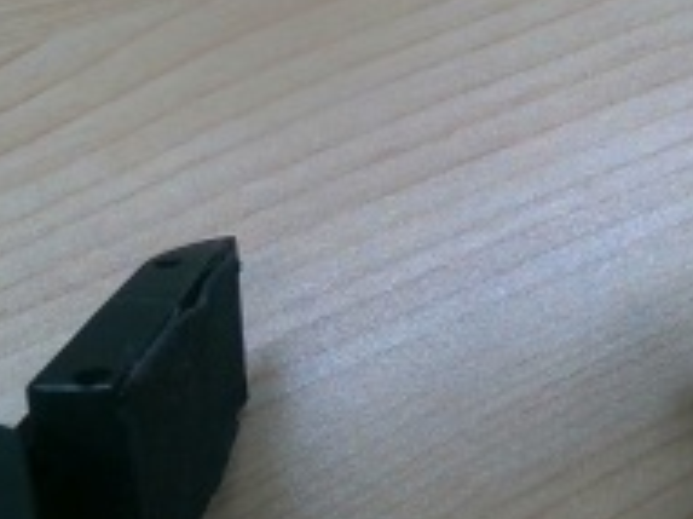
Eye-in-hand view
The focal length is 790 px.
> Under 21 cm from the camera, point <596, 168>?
yes
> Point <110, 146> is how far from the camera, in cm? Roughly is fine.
Somewhere near 13 cm.
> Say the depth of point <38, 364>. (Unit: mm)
That's 112 mm.
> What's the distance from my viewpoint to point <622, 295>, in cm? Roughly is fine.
Roughly 11 cm from the viewpoint.
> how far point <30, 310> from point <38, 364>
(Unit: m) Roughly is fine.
It's about 0.01 m.
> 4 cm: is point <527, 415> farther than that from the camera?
yes
